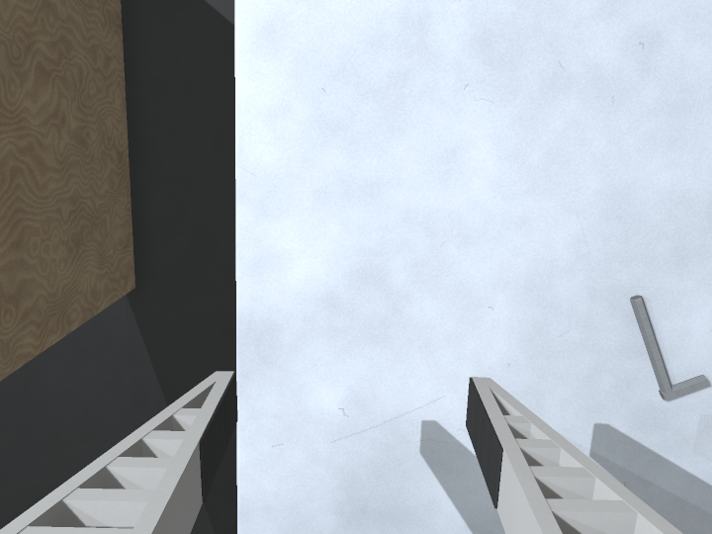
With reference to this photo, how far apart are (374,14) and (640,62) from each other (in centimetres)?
10.5

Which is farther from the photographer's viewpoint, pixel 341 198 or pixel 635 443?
pixel 635 443

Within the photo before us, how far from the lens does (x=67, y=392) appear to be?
98.0 cm

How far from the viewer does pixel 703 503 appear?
0.264 metres

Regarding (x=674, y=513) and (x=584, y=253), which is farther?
(x=674, y=513)

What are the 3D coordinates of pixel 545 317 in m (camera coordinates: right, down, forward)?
(0.082, 0.022, 0.243)

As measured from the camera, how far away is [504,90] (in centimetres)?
22.1

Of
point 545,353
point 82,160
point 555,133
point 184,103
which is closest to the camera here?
point 555,133

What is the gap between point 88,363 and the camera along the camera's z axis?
3.168 ft

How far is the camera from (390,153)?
0.748ft

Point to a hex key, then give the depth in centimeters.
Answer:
[657,356], 24.2 centimeters

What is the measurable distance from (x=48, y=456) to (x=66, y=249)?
51.1cm

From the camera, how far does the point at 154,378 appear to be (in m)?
0.969

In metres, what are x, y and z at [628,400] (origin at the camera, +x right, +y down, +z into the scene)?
(0.123, 0.060, 0.252)

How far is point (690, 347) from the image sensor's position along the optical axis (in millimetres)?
245

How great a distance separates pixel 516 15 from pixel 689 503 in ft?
0.769

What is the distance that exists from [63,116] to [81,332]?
413 mm

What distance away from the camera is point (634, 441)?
0.257 m
